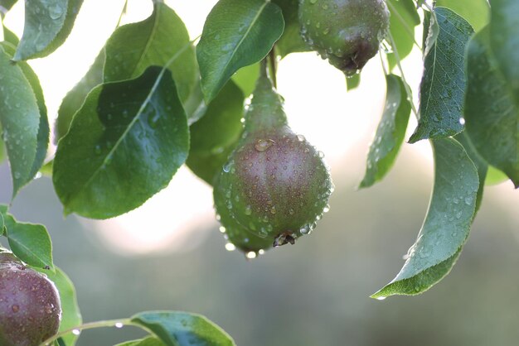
Q1. Not the length, the width: how wide is the pear @ (270, 180)?
A1. approximately 38 mm

Q2. The pear @ (270, 180): how long?
A2. approximately 60 mm

